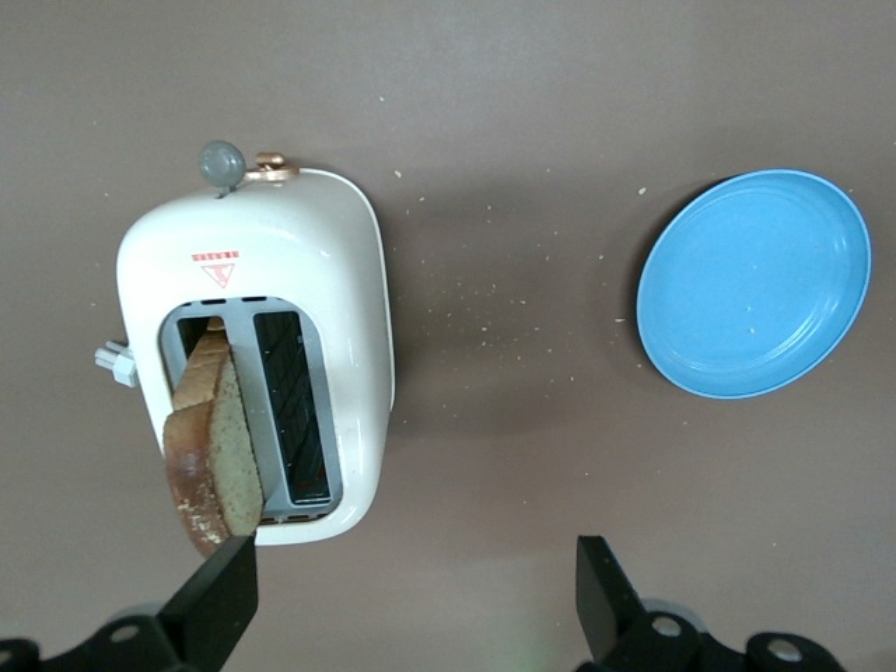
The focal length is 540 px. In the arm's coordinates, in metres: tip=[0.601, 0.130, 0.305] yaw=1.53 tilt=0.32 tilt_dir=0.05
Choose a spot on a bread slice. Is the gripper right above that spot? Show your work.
Bread slice: pixel (210, 458)
Where the gripper would land: (427, 268)
Gap right in the image: about -0.102 m
Gap up in the image: about -0.027 m
Image right, in the arm's axes = (cos(yaw), sin(yaw)) = (cos(1.53), sin(1.53)) = (0.041, 0.999)
Image up, in the arm's axes = (-sin(yaw), cos(yaw)) = (-0.999, 0.041)
Move = gap right * image right + gap up * image up = -0.102 * (0.041, 0.999) + (-0.027) * (-0.999, 0.041) = (0.023, -0.103) m
New position = tip + move = (0.601, 0.130) + (0.023, -0.103) = (0.624, 0.027) m
Length of the move = sqrt(0.023^2 + (-0.103)^2) = 0.106 m
Lined up (within 0.02 m)? 0.106 >= 0.02, so no
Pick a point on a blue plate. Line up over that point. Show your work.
Blue plate: pixel (753, 280)
Where the gripper would land: (427, 268)
Gap right in the image: about 0.281 m
Gap up in the image: about -0.020 m
Image right, in the arm's axes = (cos(yaw), sin(yaw)) = (cos(1.53), sin(1.53)) = (0.041, 0.999)
Image up, in the arm's axes = (-sin(yaw), cos(yaw)) = (-0.999, 0.041)
Move = gap right * image right + gap up * image up = 0.281 * (0.041, 0.999) + (-0.020) * (-0.999, 0.041) = (0.032, 0.280) m
New position = tip + move = (0.601, 0.130) + (0.032, 0.280) = (0.633, 0.410) m
Length of the move = sqrt(0.032^2 + 0.280^2) = 0.282 m
Lined up before the move (within 0.02 m)? 0.282 >= 0.02, so no
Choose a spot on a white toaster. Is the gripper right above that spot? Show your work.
White toaster: pixel (277, 258)
Where the gripper would land: (427, 268)
Gap right in the image: about -0.074 m
Gap up in the image: about 0.053 m
Image right, in the arm's axes = (cos(yaw), sin(yaw)) = (cos(1.53), sin(1.53)) = (0.041, 0.999)
Image up, in the arm's axes = (-sin(yaw), cos(yaw)) = (-0.999, 0.041)
Move = gap right * image right + gap up * image up = -0.074 * (0.041, 0.999) + 0.053 * (-0.999, 0.041) = (-0.056, -0.072) m
New position = tip + move = (0.601, 0.130) + (-0.056, -0.072) = (0.545, 0.058) m
Length of the move = sqrt((-0.056)^2 + (-0.072)^2) = 0.091 m
Lined up (within 0.02 m)? 0.091 >= 0.02, so no
